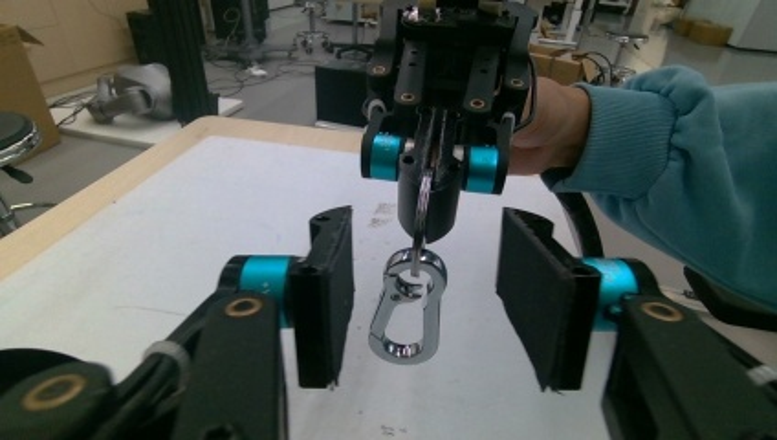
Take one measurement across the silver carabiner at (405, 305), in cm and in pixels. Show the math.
Actual span ≈ 2.0 cm
Edge pixels: (379, 302), (439, 311)
Span in the image = √((439 − 379)² + (311 − 302)²) = 61 px
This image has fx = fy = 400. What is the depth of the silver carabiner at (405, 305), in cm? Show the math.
Distance from the camera = focal length × actual span / span in the image = 400 × 2.0 / 61 = 13.1 cm
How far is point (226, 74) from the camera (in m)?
3.07
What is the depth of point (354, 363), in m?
0.29
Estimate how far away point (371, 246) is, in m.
0.40
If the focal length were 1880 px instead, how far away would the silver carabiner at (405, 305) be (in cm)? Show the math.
Distance from the camera = focal length × actual span / span in the image = 1880 × 2.0 / 61 = 61.6 cm
